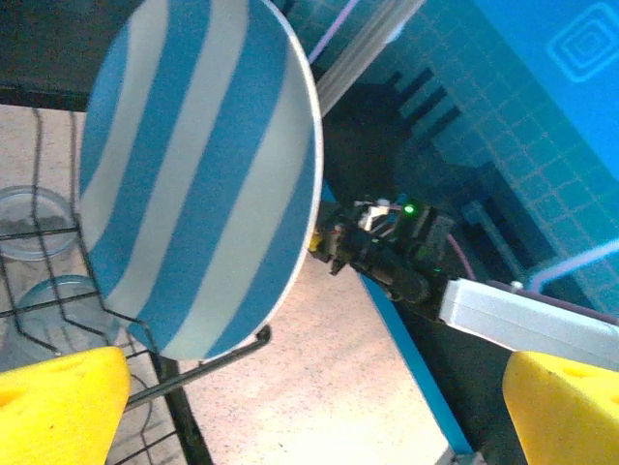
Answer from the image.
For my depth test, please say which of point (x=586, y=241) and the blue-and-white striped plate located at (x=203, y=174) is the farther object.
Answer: point (x=586, y=241)
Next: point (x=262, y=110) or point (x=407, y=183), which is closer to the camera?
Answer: point (x=262, y=110)
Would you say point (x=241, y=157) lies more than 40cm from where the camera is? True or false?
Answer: false
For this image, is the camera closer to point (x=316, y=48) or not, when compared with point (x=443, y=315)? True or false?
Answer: false
